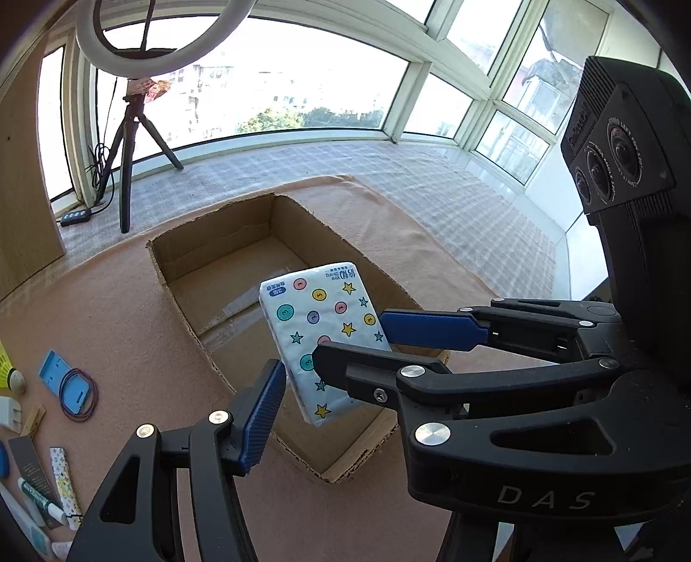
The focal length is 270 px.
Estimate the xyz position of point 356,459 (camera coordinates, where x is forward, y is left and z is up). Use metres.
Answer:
(0.146, -0.006, -0.105)

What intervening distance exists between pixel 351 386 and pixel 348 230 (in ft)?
1.078

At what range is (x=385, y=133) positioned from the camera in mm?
800

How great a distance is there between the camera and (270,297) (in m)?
0.115

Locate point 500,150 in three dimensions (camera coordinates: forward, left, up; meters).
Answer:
(1.150, -0.866, 0.807)

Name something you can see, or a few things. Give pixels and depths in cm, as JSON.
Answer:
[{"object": "box", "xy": [182, 277], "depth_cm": 25.0}, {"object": "pack", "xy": [320, 333], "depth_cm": 11.6}]

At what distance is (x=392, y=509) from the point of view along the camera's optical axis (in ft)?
0.562

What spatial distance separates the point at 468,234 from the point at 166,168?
62.6cm

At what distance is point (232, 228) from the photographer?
276 millimetres

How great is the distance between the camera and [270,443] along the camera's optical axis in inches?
7.34

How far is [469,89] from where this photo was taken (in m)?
0.840

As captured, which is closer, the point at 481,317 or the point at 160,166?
the point at 481,317

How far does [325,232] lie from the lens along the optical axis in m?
0.278

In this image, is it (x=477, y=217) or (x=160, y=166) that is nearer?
(x=160, y=166)

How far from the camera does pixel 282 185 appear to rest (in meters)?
0.414

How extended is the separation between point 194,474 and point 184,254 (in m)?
0.250

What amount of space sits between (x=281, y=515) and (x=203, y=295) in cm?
22.0
